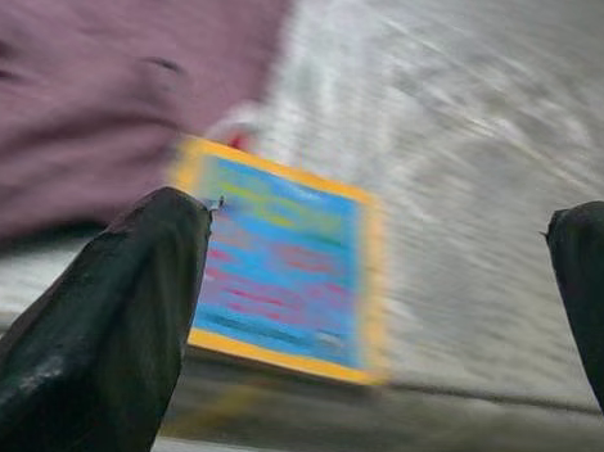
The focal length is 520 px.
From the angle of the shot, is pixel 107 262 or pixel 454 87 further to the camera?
pixel 454 87

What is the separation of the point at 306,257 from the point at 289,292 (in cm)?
3.6

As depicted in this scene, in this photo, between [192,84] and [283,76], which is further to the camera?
[283,76]

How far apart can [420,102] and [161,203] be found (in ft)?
1.801

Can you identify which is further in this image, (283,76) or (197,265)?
(283,76)

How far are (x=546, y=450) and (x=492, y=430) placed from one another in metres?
0.043

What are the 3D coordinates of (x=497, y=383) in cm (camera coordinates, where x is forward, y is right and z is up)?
(35.0, 13.1, -10.5)

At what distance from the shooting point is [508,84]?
67.7 centimetres

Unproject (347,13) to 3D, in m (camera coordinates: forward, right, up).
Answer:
(0.733, 0.065, 0.304)

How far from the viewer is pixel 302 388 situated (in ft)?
1.067

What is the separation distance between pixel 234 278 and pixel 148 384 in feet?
0.887

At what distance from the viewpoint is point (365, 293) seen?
373mm

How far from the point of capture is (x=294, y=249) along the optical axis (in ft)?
1.249

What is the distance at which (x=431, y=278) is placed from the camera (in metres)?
0.405

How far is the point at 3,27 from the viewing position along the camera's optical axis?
388 millimetres

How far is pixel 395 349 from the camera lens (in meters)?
0.353

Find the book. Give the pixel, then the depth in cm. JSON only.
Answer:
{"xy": [291, 279], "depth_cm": 36.2}

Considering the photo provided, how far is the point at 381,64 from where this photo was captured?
2.101 ft
